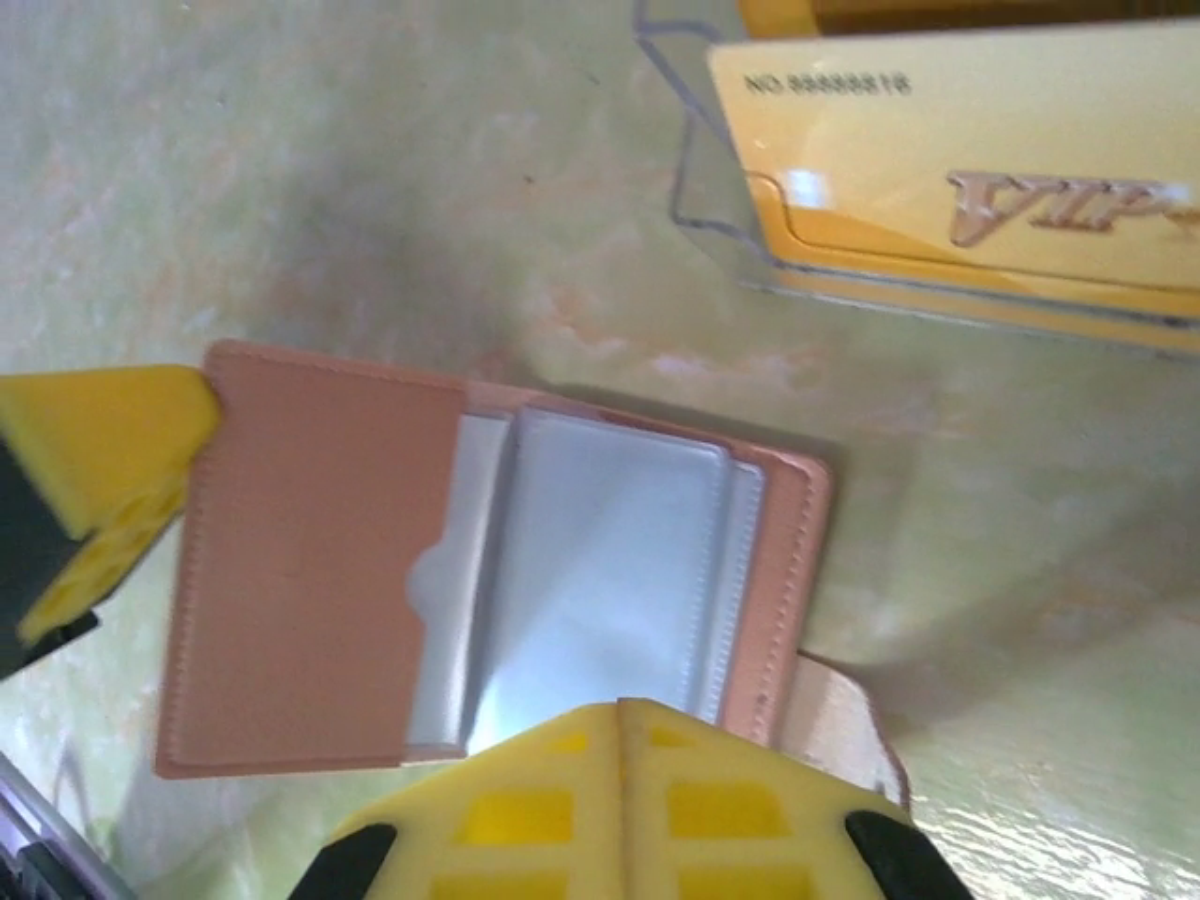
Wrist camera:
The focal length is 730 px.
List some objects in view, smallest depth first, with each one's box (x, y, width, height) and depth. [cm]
- yellow VIP card: [711, 19, 489, 300], 9.8 cm
- brown leather card wallet: [156, 341, 675, 437], 17.1 cm

